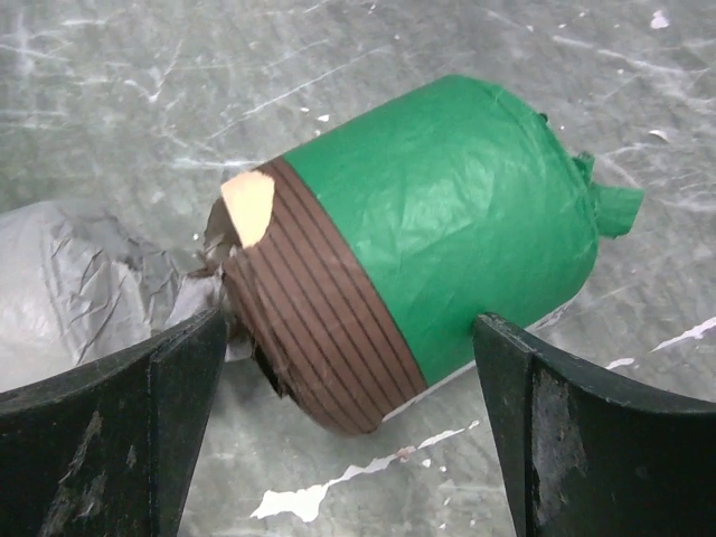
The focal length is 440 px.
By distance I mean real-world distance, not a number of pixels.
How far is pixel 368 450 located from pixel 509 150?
6.35 inches

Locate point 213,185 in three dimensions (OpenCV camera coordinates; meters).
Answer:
(-0.089, -0.047, 0.255)

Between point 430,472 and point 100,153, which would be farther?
point 100,153

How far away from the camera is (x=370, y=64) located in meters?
0.27

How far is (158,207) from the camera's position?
252mm

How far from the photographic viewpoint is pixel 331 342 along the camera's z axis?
0.14 meters

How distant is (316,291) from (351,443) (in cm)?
12.3

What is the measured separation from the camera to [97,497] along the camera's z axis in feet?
0.25

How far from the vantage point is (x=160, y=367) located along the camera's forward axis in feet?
0.32

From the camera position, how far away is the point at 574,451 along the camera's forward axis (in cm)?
8.2

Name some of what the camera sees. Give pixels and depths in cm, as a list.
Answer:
- roll (425, 263): 14.0 cm

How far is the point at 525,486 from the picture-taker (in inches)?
4.10

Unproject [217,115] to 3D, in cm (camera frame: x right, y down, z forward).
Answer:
(-9.0, -9.0, 26.4)

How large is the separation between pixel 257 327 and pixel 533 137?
0.11 meters

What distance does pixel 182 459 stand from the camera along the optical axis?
111mm

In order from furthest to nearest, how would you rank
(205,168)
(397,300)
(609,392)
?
(205,168), (397,300), (609,392)

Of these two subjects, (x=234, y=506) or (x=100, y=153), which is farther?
(x=100, y=153)

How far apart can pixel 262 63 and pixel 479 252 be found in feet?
0.66
